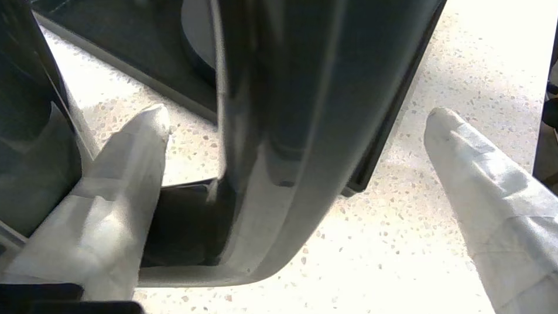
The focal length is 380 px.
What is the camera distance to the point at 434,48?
319mm

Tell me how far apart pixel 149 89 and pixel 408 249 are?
0.644ft

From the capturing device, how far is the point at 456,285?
0.737 feet

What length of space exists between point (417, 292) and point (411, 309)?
0.034 ft

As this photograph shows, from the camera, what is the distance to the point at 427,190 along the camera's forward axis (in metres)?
0.253

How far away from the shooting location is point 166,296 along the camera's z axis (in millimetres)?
196

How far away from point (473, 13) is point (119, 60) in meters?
0.316

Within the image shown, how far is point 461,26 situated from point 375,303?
0.261 metres

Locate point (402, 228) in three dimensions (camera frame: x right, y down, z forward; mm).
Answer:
(75, 43, 237)

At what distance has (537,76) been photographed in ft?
1.061

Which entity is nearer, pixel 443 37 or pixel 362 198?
pixel 362 198

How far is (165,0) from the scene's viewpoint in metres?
0.285

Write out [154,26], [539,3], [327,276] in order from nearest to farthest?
[327,276], [154,26], [539,3]

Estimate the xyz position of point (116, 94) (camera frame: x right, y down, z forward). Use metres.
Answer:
(-0.110, -0.043, 0.249)

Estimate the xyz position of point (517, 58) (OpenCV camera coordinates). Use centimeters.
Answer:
(20.7, -8.6, 33.2)

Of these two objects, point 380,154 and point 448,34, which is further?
point 448,34

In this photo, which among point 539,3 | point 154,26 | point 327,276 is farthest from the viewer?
point 539,3

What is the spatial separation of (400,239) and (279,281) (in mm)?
79

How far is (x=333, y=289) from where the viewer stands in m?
0.212

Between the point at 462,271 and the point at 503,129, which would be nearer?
the point at 462,271

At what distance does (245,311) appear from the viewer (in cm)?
19.9

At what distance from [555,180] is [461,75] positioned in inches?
53.74

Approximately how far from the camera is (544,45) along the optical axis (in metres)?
0.345
